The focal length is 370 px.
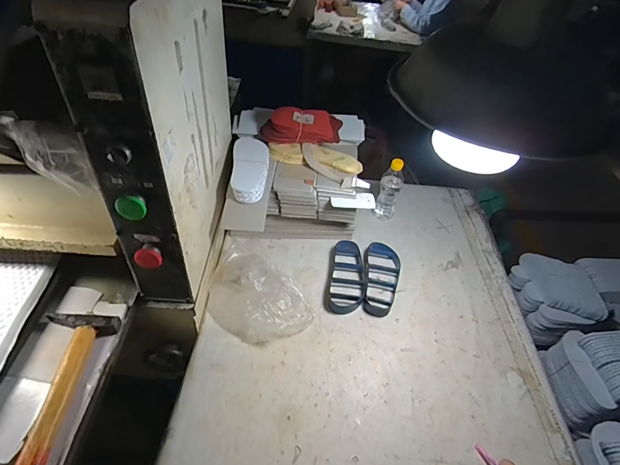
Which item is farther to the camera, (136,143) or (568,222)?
(568,222)

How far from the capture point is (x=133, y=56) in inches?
15.38

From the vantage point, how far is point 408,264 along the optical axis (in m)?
0.932

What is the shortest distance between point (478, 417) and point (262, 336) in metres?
0.440

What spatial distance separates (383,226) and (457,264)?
221mm

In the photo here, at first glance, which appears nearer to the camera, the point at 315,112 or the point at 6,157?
the point at 6,157

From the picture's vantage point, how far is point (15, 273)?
0.653 m

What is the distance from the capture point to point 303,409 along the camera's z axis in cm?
67.2

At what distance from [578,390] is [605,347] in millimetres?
133

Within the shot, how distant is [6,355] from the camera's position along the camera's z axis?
0.549 metres

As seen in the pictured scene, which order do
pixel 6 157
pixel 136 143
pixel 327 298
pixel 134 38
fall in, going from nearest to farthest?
pixel 134 38, pixel 136 143, pixel 6 157, pixel 327 298

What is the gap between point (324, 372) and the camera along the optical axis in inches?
28.56

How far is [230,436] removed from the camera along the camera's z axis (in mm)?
627

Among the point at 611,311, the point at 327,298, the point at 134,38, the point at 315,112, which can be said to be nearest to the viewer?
the point at 134,38

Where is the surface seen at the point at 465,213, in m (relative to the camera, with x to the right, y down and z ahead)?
(0.472, -0.057, 1.118)

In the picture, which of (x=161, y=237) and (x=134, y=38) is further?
(x=161, y=237)

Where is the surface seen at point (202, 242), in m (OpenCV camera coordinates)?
(-0.215, 0.021, 0.738)

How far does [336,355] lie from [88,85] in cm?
61.7

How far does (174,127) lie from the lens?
1.717ft

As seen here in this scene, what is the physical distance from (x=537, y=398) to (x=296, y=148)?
752mm

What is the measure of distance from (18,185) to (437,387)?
804 millimetres

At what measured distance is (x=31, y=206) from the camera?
1.921 feet

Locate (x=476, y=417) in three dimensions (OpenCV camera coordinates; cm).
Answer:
(31.2, 34.7, 69.0)
